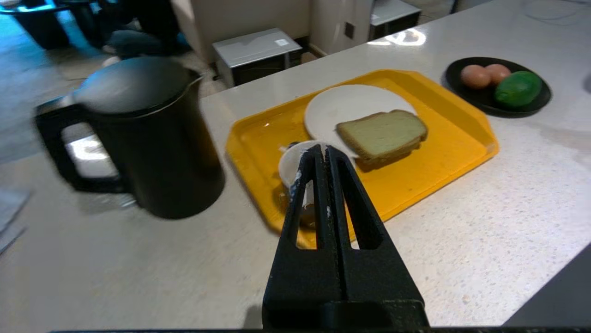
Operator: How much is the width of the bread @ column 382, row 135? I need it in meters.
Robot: 0.132 meters
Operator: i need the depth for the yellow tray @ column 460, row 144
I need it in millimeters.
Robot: 508 millimeters
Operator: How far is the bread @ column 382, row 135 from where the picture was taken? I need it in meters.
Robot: 0.475 meters
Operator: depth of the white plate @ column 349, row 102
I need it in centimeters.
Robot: 55.8 centimeters
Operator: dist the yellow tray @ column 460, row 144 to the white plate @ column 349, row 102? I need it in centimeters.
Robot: 20.6 centimeters
